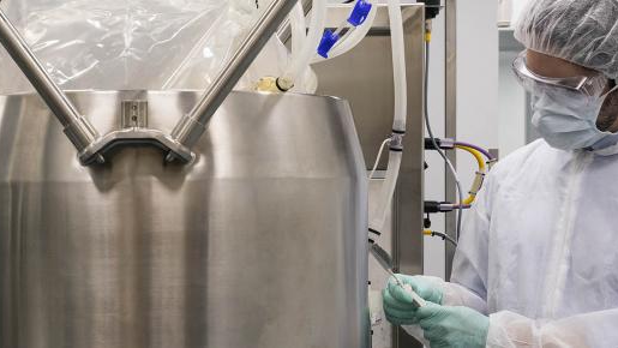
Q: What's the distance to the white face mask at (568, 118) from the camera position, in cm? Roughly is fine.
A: about 171 centimeters
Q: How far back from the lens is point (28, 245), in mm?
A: about 1165 millimeters
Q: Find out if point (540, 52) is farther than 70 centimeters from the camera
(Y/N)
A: Y
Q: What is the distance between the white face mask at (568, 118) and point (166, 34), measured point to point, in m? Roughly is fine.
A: about 0.73 meters
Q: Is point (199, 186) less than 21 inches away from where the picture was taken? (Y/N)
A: N
